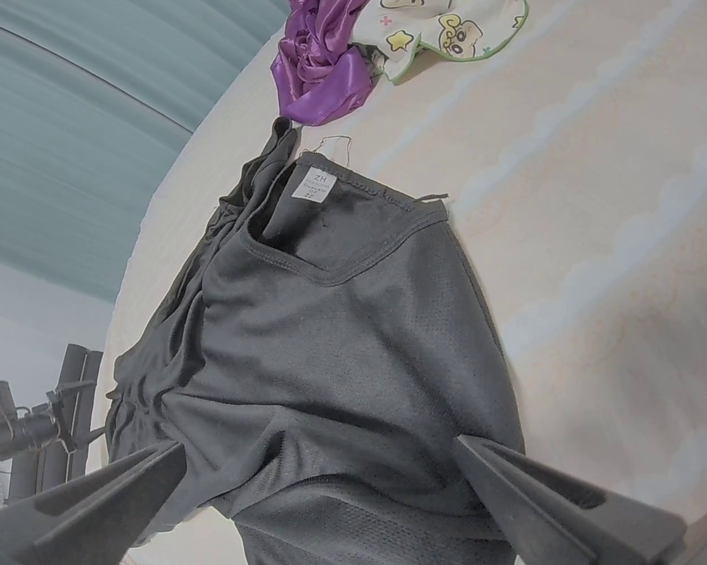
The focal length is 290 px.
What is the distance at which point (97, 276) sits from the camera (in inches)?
68.76

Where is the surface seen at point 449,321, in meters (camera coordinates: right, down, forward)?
(0.042, 0.016, 0.124)

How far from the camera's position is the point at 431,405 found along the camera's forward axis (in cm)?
11.3

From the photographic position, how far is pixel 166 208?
0.742 metres

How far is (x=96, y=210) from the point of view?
4.633ft

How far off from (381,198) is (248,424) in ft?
0.531

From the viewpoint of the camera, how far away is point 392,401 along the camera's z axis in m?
0.123

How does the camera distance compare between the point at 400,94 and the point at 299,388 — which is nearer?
the point at 299,388

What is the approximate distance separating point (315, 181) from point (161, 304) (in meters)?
0.343

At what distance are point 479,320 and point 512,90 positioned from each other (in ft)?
0.483

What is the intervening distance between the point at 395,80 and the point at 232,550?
0.383 m

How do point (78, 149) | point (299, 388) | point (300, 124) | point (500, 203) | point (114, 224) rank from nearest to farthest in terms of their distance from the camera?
point (500, 203)
point (299, 388)
point (300, 124)
point (78, 149)
point (114, 224)

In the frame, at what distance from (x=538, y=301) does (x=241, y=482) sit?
0.561 feet

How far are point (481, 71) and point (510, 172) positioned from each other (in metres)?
0.101

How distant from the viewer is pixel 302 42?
277 mm

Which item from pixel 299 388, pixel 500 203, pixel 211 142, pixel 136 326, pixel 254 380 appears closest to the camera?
pixel 500 203

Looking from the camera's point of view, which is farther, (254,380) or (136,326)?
(136,326)

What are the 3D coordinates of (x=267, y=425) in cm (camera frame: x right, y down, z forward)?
(-4.8, 8.1, 15.0)

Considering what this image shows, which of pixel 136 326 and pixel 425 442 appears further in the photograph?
pixel 136 326

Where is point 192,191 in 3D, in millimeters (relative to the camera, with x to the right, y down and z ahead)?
(-350, -207, 572)

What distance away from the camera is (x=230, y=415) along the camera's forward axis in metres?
0.169

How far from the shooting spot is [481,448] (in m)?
0.080

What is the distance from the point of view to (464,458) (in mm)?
83
